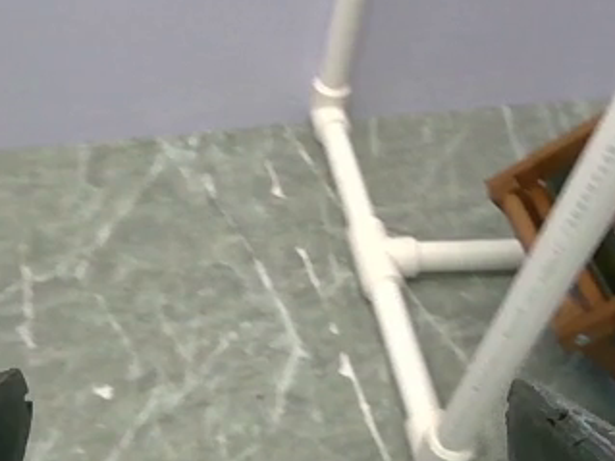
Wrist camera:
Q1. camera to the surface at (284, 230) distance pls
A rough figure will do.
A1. approx. 71cm

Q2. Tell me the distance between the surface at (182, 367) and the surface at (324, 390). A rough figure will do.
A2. approx. 11cm

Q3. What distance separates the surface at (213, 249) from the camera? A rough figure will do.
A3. approx. 69cm

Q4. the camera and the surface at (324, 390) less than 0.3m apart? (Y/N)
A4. N

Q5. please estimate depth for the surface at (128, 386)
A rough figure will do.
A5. approx. 59cm

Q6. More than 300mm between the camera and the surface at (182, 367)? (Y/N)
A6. Y

